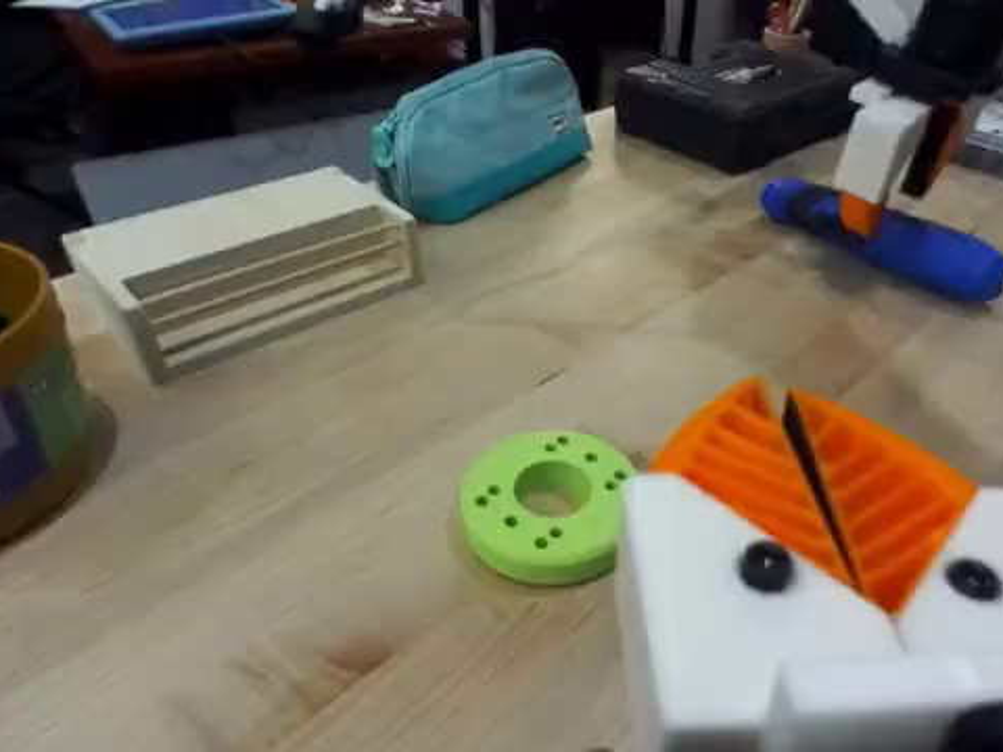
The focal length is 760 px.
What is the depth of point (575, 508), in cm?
37.9
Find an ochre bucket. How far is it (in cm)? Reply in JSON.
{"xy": [17, 400], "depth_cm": 32.0}
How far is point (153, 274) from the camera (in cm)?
44.3
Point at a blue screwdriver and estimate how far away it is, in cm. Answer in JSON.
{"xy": [922, 251], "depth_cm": 55.7}
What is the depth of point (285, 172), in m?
1.28
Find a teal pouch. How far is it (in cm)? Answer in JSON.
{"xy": [481, 132], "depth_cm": 62.8}
